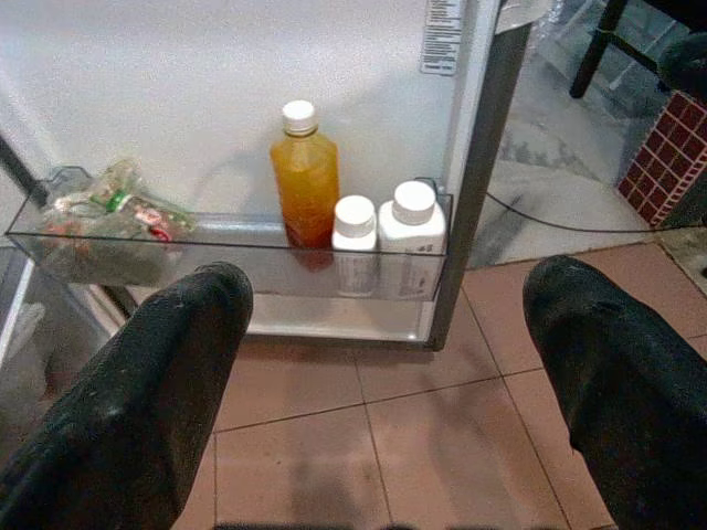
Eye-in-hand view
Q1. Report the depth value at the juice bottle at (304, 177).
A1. 44 centimeters.

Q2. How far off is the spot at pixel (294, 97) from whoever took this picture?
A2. 46 centimeters.

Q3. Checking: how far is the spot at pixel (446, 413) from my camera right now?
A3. 86 centimeters.

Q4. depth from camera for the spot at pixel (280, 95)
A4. 45 centimeters.

